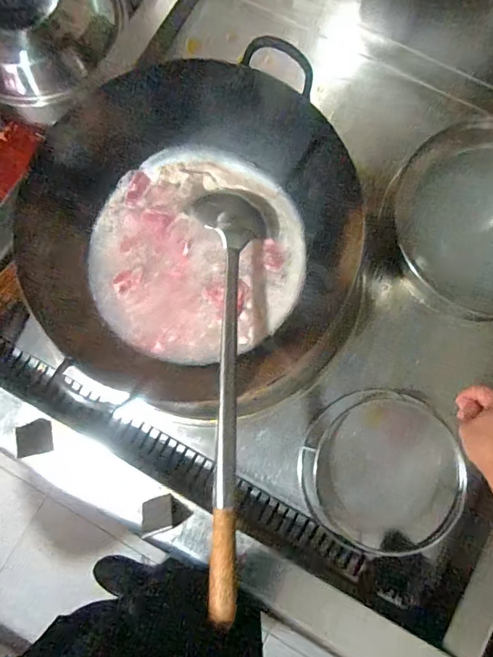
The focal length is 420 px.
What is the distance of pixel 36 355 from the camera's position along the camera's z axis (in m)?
0.69

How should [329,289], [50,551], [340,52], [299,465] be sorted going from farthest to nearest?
[50,551] > [340,52] > [299,465] > [329,289]

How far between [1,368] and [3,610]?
104.2 centimetres

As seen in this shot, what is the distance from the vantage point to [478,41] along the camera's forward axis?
2.303ft

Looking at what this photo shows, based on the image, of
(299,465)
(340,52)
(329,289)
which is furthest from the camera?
(340,52)

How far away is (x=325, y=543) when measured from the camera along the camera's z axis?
63.7cm

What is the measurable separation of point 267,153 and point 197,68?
139mm

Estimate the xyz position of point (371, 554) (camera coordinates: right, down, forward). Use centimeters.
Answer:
(18.6, 33.6, 63.0)

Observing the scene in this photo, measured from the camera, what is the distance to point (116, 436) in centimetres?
66.9

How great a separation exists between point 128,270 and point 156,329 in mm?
92

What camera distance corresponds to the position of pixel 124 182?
1.973 feet

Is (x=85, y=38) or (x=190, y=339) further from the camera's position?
(x=85, y=38)

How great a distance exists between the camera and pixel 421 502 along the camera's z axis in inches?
26.17

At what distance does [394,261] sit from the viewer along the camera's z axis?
0.69 m

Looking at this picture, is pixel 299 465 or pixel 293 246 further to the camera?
pixel 299 465

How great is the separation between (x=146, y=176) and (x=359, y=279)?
365 millimetres

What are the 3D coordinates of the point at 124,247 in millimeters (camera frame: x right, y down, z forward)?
(-170, -113, 590)

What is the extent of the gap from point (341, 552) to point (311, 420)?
0.652 ft

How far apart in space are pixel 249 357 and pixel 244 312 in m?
0.06

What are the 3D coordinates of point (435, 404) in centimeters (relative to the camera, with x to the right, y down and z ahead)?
(30.0, 12.0, 67.2)

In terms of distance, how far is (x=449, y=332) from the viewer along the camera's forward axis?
0.69 m

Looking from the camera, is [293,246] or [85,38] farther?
[85,38]

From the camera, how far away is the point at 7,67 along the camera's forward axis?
80.7 centimetres
